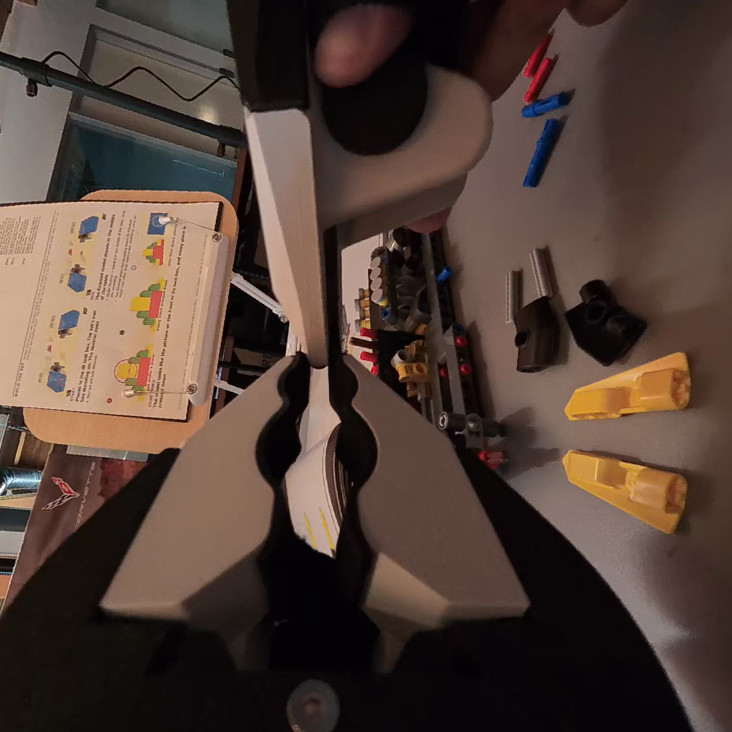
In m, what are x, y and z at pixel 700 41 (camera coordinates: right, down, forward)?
(0.093, -0.089, 0.143)

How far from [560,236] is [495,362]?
5.3 centimetres

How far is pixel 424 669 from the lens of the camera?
2.11 inches

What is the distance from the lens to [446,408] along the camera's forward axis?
20.8cm

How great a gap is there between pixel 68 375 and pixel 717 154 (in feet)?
1.94

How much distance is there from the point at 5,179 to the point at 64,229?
4.27m

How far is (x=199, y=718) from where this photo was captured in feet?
0.14

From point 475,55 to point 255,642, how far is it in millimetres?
168

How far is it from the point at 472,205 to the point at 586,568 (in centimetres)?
20.9

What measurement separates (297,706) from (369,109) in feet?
0.40

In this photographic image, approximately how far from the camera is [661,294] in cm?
13.3

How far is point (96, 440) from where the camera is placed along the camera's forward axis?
0.47 metres

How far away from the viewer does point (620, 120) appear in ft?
0.54

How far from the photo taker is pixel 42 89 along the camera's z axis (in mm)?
3881

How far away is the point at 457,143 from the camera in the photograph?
116 mm

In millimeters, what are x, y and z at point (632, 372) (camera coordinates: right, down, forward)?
(75, 3, 132)

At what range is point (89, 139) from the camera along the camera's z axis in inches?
159.75

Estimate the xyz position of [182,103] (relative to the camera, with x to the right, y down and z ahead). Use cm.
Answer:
(-187.0, -258.6, 443.0)
